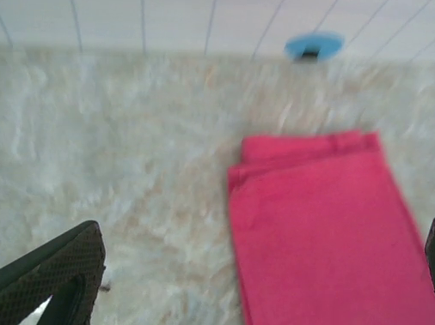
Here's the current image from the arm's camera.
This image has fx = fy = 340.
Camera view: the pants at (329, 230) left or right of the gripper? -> Right.
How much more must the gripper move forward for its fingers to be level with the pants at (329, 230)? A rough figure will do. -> Roughly 22 centimeters.
